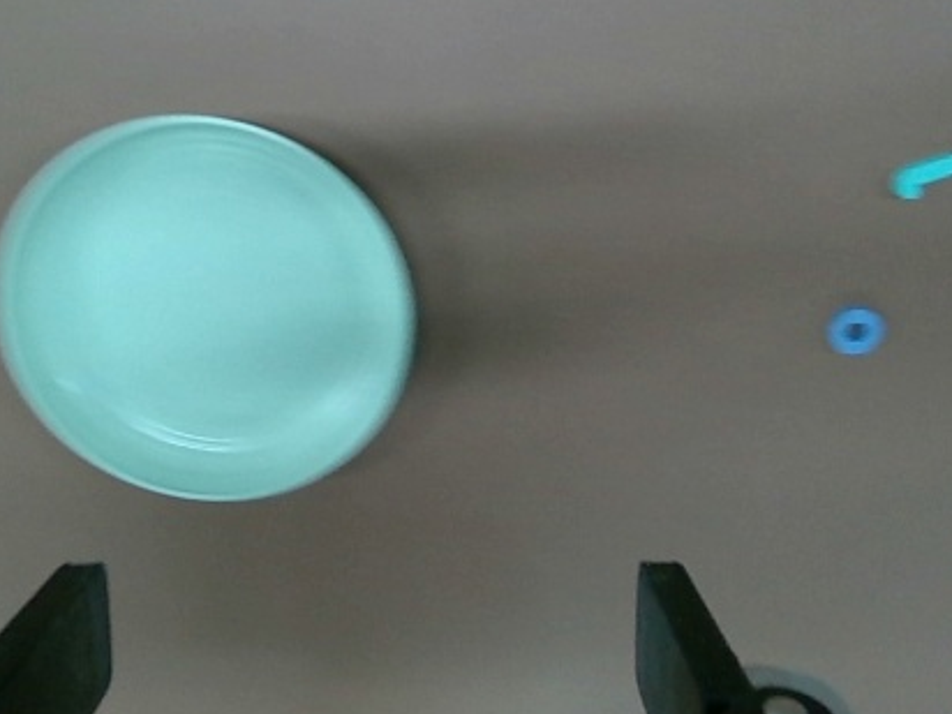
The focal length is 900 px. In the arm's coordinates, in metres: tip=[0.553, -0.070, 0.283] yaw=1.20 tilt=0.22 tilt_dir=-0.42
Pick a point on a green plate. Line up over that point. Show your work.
Green plate: pixel (206, 301)
Going straight down, the gripper lands at: (415, 190)
Gap right in the image ≈ -0.106 m
Gap up in the image ≈ -0.053 m
Image right, in the arm's axes = (cos(yaw), sin(yaw)) = (cos(1.20), sin(1.20)) = (0.362, 0.932)
Image up, in the arm's axes = (-sin(yaw), cos(yaw)) = (-0.932, 0.362)
Move = gap right · image right + gap up · image up = -0.106 · (0.362, 0.932) + (-0.053) · (-0.932, 0.362) = (0.011, -0.118) m
Target = tip + move = (0.553, -0.070) + (0.011, -0.118) = (0.564, -0.188) m
Length of the move = √(0.011² + (-0.118)²) = 0.119 m
Lined up before the move (within 0.02 m)? 0.119 ≥ 0.02, so no
